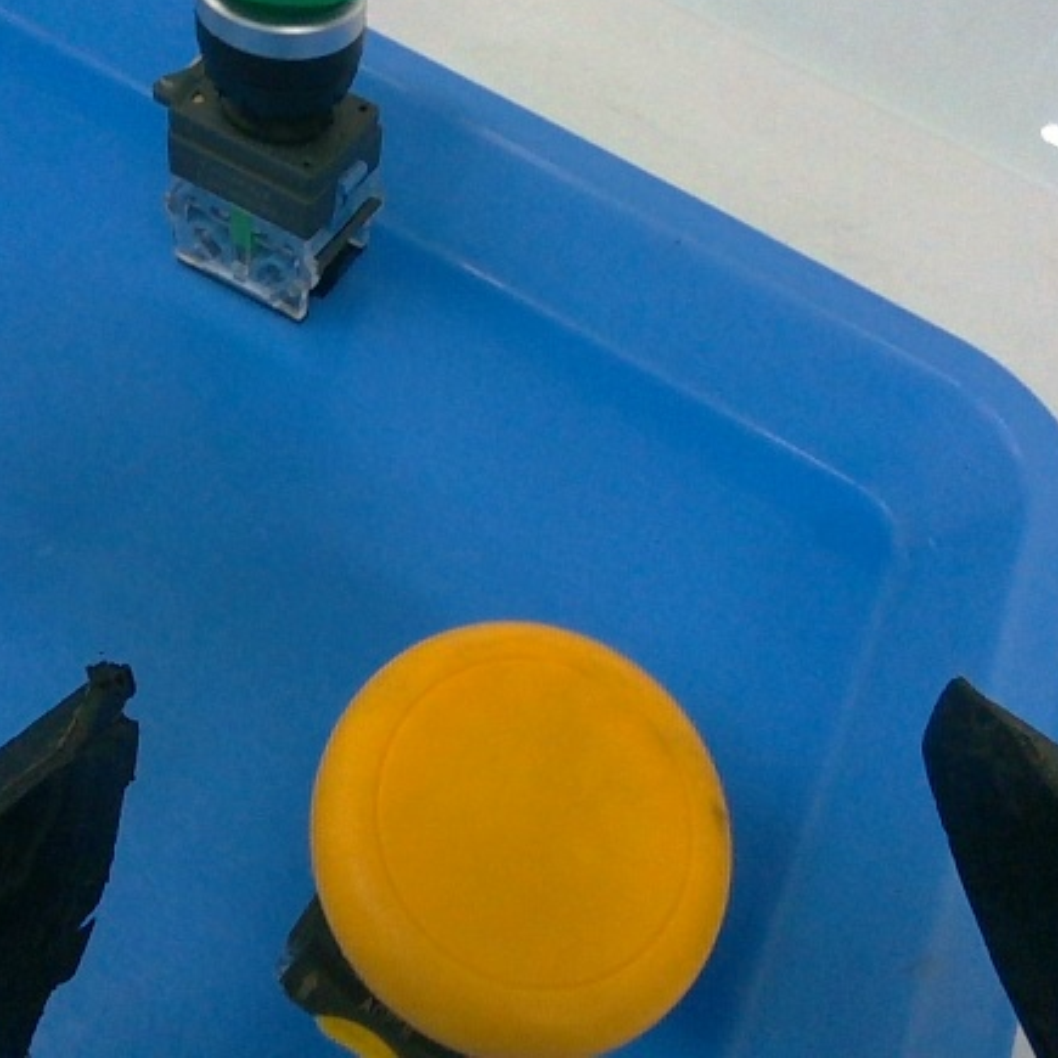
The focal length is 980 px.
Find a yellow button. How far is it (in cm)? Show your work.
Position in the image: (519, 815)
Opposite edges: (312, 840), (728, 840)
Apparent span = 728 - 312 = 416 px
Physical span ~ 3.7 cm
Distance = focal length * physical span / apparent span = 980 * 3.7 / 416 = 8.7 cm
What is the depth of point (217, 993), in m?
0.140
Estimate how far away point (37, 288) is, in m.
0.203
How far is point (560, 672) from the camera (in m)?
0.092
